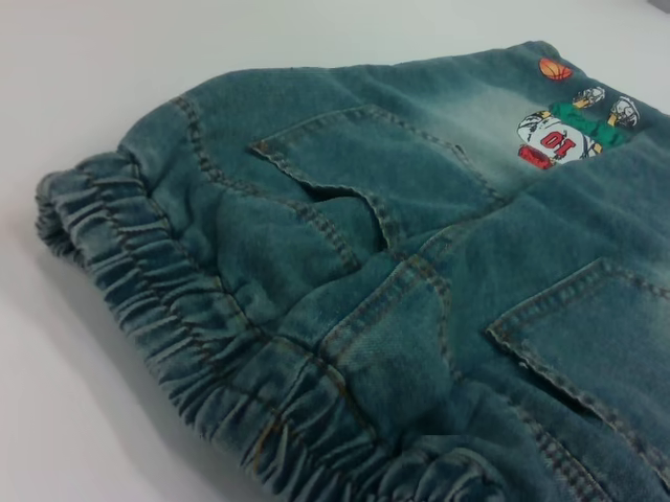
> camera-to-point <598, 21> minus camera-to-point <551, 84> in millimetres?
The front-to-back separation from point <551, 84> back to point <598, 21> is 198 mm.
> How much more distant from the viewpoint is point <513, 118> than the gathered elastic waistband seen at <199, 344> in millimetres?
Relative to the camera, point <513, 118> is deeper than the gathered elastic waistband seen at <199, 344> by 241 mm.
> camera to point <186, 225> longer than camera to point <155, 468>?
Yes
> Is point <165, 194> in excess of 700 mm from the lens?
No
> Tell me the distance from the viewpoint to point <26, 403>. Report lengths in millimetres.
The camera depth at point <26, 403> is 231 mm.
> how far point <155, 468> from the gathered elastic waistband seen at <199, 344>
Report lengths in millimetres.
Between point <155, 468> and the gathered elastic waistband seen at <199, 344>, the distance is 46 mm.
